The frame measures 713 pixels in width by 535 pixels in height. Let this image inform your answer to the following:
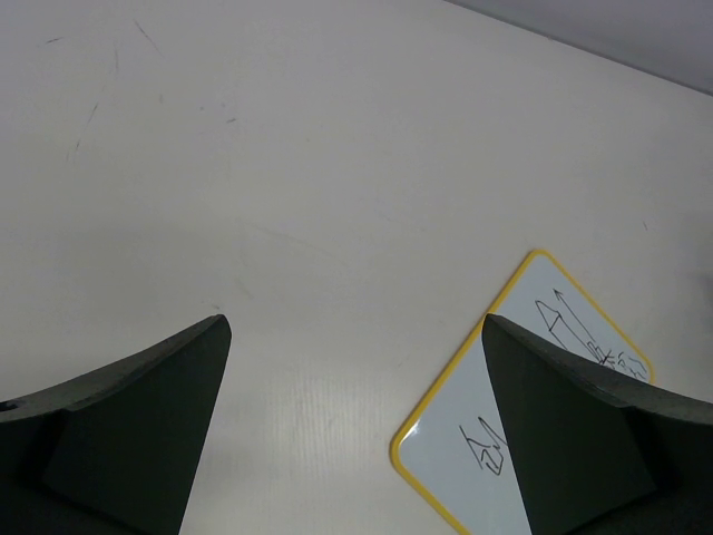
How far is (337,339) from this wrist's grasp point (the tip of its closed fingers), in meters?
0.244

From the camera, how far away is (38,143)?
35.6 centimetres

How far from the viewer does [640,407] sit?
0.238 ft

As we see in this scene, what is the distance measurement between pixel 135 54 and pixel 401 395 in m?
0.404

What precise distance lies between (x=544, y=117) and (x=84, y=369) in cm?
58.8

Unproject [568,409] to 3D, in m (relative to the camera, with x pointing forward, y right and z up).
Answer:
(0.090, 0.043, -0.028)

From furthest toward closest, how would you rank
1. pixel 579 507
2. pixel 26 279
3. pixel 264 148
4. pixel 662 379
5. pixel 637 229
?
1. pixel 637 229
2. pixel 662 379
3. pixel 264 148
4. pixel 26 279
5. pixel 579 507

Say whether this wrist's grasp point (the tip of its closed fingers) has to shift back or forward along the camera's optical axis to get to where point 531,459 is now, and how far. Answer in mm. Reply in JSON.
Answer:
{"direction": "back", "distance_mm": 40}

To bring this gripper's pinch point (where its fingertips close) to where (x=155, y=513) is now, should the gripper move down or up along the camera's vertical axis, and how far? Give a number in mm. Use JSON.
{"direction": "down", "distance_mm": 36}

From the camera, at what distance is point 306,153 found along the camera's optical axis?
0.437 m

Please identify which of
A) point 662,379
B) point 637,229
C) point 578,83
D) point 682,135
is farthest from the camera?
point 682,135

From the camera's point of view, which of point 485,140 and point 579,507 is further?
point 485,140

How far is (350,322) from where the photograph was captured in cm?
39.8

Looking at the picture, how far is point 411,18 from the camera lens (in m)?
0.548

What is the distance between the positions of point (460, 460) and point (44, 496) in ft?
1.255

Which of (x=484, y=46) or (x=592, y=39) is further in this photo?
(x=592, y=39)

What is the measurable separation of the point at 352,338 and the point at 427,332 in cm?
7.6

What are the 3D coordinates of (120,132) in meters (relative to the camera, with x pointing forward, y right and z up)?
(0.382, -0.210, 0.125)

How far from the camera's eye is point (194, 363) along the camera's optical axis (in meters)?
0.118

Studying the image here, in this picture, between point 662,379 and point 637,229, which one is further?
point 637,229

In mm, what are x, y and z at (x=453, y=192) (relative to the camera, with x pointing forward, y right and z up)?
(485, 106, 91)

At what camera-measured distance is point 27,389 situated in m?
0.303

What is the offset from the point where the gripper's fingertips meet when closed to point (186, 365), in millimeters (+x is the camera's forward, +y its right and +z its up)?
(-37, -43, -6)

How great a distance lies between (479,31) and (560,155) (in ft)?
0.658

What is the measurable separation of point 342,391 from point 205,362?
263 millimetres

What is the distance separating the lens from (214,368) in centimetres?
13.4

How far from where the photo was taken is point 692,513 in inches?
2.35
